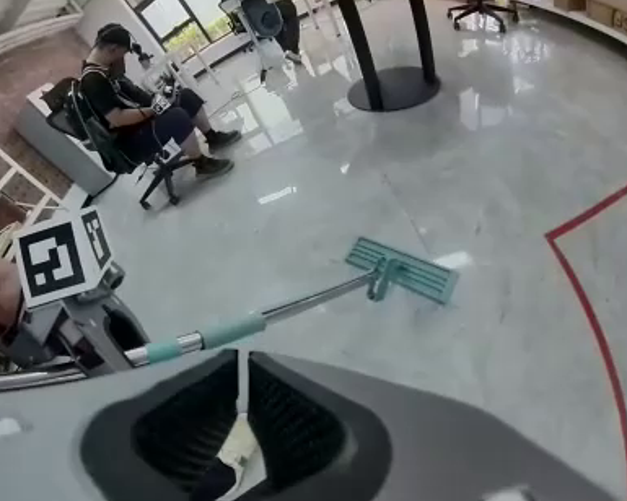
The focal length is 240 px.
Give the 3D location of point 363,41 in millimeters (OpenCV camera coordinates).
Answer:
(302, -973, 986)

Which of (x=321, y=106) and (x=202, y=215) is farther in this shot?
(x=321, y=106)

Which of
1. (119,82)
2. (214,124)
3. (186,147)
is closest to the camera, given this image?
(119,82)

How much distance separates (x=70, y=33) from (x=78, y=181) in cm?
305.6

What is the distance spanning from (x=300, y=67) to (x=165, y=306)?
7.608 ft

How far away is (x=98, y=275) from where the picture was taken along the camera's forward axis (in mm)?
145

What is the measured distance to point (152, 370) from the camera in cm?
7.2

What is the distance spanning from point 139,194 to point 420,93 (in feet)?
6.966

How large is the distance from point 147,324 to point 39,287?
3.452 feet

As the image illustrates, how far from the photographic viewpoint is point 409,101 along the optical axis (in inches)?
47.66

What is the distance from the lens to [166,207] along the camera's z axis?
1419 mm

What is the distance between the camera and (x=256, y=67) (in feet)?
7.998

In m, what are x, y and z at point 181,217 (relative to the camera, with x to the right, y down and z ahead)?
(-0.773, -0.198, 1.304)

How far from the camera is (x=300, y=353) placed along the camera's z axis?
0.738m

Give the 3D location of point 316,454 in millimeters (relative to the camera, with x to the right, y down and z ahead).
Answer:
(5, 66, 70)

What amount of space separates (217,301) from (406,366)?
69.4 cm

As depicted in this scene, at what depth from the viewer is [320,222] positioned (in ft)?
3.233

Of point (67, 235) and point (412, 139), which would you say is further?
point (412, 139)

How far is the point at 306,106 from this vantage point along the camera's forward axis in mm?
1525

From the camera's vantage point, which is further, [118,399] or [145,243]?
[145,243]

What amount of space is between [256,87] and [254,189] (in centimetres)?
154.6

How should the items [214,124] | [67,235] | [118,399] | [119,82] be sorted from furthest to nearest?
[214,124], [119,82], [67,235], [118,399]

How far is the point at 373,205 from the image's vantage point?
3.119 ft
